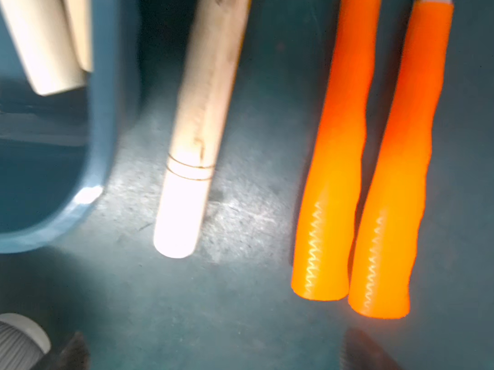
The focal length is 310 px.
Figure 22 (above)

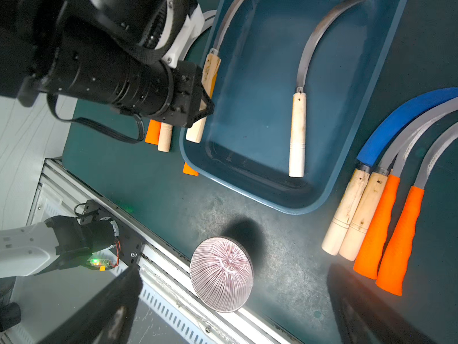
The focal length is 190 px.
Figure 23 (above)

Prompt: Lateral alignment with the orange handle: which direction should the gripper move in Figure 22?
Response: right

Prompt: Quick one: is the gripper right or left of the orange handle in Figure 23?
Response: left

